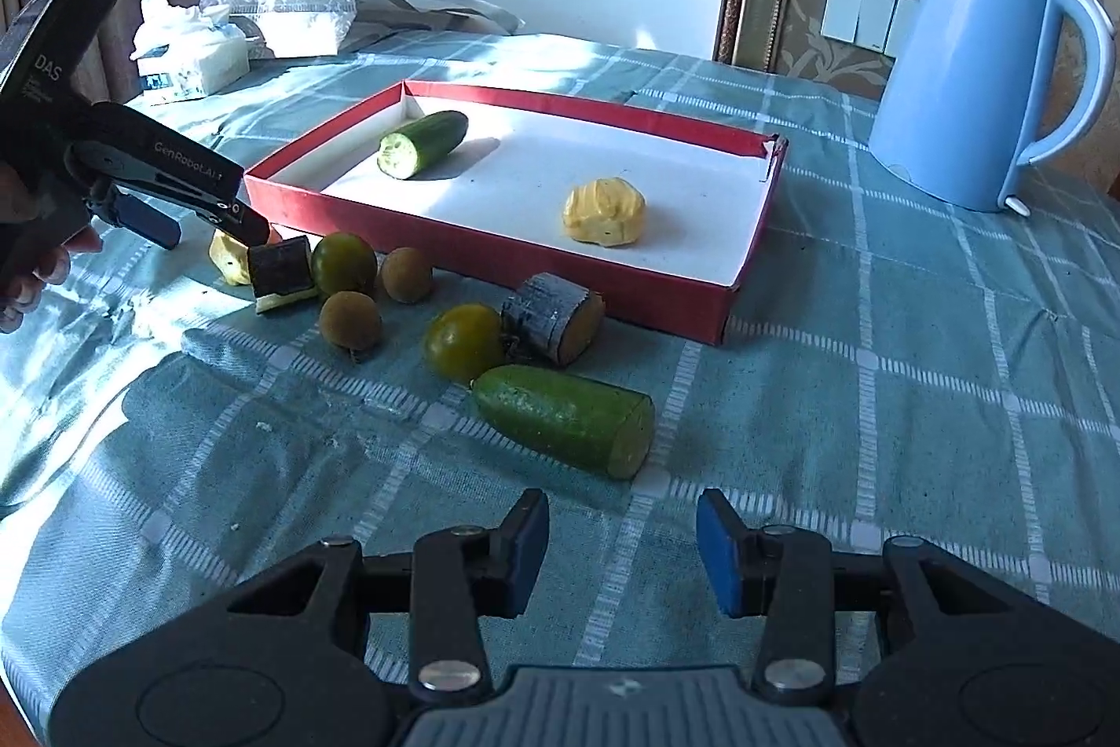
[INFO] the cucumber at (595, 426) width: 3.0 cm
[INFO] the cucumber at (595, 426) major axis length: 7.0 cm
